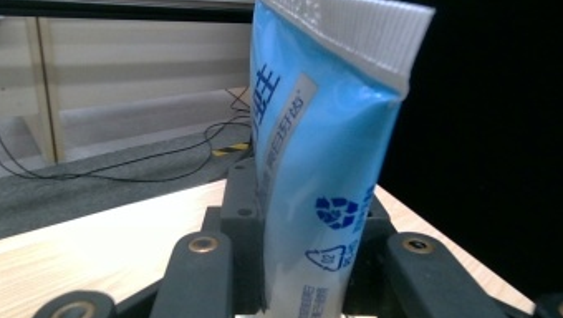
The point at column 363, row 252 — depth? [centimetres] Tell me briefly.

About 8.2 centimeters.

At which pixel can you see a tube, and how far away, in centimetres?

column 320, row 197, 6.5 centimeters

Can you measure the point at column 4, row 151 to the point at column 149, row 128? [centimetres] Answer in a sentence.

That's roughly 62.9 centimeters.

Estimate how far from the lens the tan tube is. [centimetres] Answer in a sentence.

I can't tell, because I don't see any tan tube.

